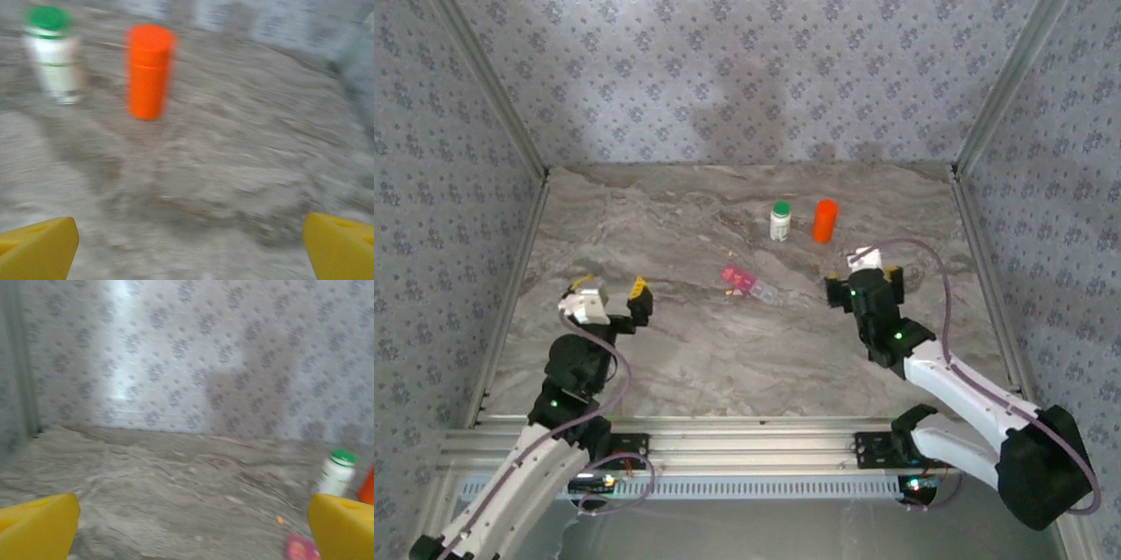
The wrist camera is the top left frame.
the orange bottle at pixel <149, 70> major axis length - 11.7 cm
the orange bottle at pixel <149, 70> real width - 5.0 cm
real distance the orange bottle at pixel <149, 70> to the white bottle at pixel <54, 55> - 10.3 cm
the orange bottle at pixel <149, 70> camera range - 24.6 cm
